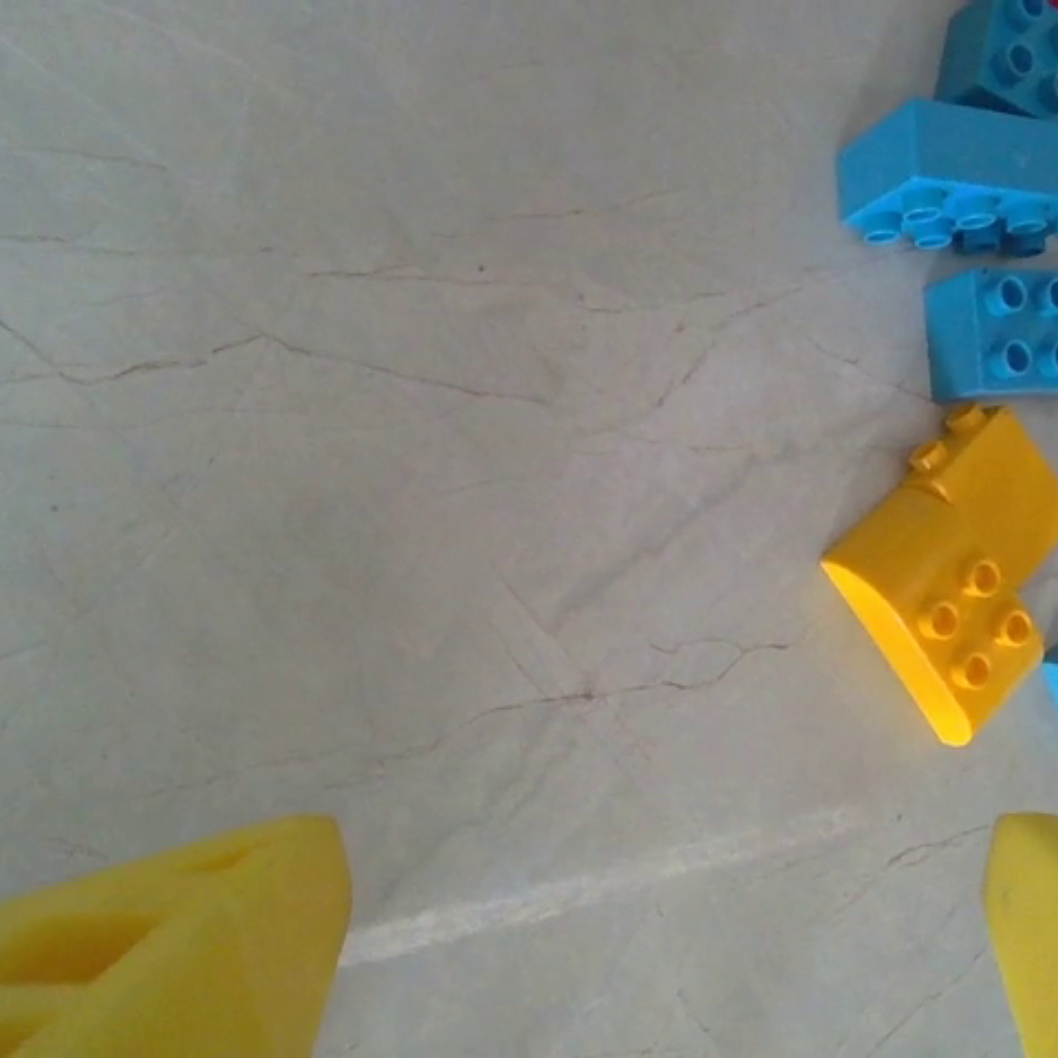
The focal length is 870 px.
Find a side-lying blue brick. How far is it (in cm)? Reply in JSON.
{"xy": [940, 175], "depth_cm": 19.7}
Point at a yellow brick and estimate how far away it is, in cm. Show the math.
Position in the image: (920, 583)
Edge pixels: (874, 512), (1002, 700)
Span in pixels = sqrt((1002 - 874)**2 + (700 - 512)**2) = 227 px
Physical span ~ 5.7 cm
Depth = focal length * physical span / span in pixels = 870 * 5.7 / 227 = 21.8 cm
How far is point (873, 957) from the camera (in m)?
0.224
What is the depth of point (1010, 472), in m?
0.223
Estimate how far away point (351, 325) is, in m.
0.181
